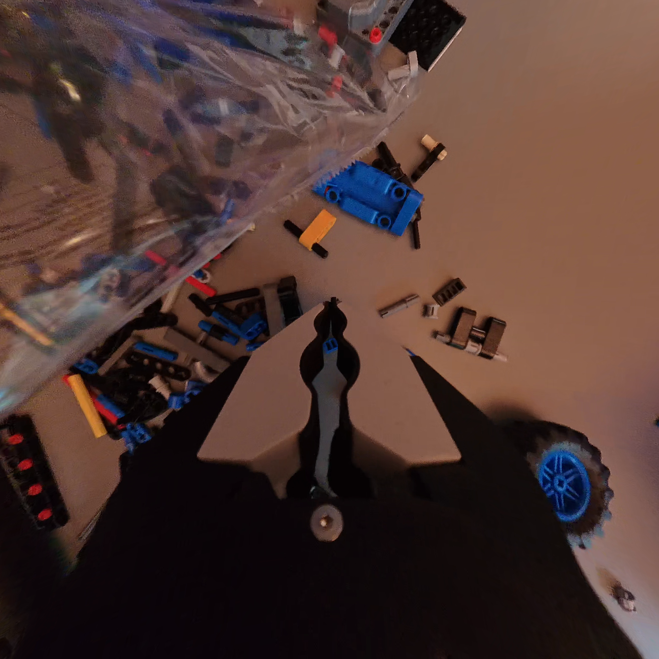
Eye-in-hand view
Q: I need the depth offset of the worktop at (537, 213) relative to the surface at (375, 458), please. Report lengths in centimetres.
A: About 8.8 centimeters
Q: In this picture, how far from the camera is the blue-hubbed wheel at (569, 483), in centimetres?
A: About 13.6 centimeters
Q: What's the camera depth reading for the surface at (205, 235), in centimetres?
A: About 14.2 centimeters
